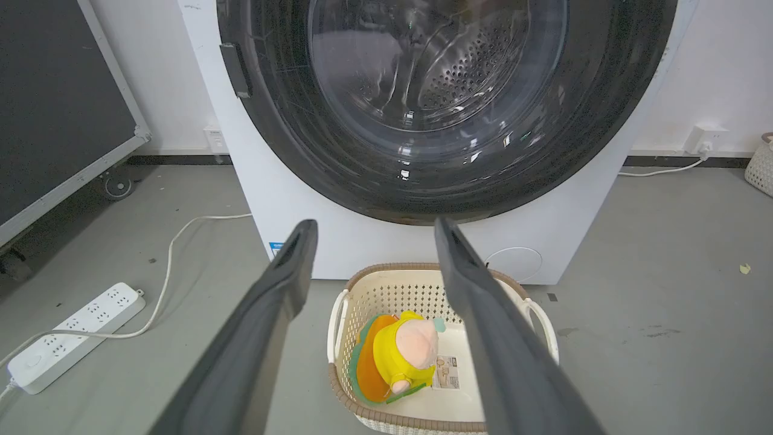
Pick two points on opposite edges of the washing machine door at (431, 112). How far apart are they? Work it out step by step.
True span ≈ 46.7 cm
Edges: (247, 112), (630, 112)
Span in the image = 630 − 247 = 383 px
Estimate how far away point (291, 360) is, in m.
0.539
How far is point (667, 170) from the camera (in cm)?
96.3
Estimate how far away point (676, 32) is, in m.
0.313
